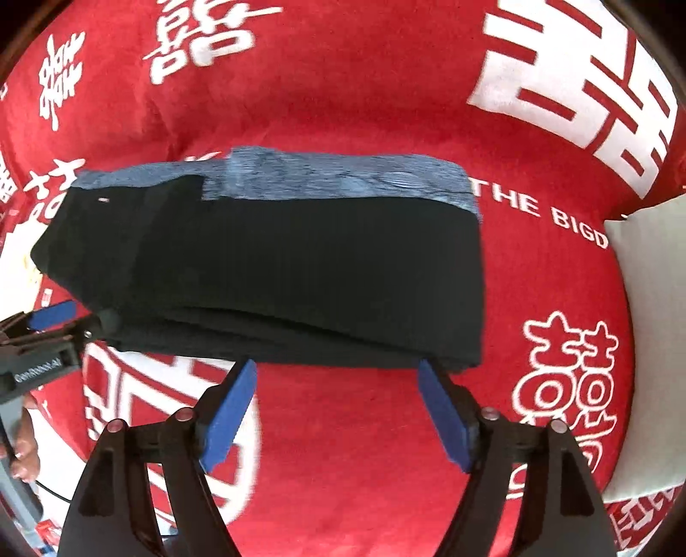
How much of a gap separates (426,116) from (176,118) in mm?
297

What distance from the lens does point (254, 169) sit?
0.18m

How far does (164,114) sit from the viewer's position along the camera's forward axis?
0.728ft

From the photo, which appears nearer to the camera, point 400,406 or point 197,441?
point 197,441

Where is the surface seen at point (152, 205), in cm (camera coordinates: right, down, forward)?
(-20.0, -9.2, 22.3)

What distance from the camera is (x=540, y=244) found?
0.667ft

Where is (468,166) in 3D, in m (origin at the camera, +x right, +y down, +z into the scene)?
(0.140, -0.133, 0.233)

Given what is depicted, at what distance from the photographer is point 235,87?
0.20m

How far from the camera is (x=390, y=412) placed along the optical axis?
0.556ft

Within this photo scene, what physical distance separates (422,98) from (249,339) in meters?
0.26

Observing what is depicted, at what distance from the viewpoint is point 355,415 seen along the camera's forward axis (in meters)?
0.17

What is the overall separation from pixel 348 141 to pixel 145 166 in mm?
268

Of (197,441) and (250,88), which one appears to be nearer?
(197,441)

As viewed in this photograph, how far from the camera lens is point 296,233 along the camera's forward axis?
17.1 centimetres

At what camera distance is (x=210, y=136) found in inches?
10.65

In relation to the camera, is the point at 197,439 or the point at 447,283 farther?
the point at 447,283
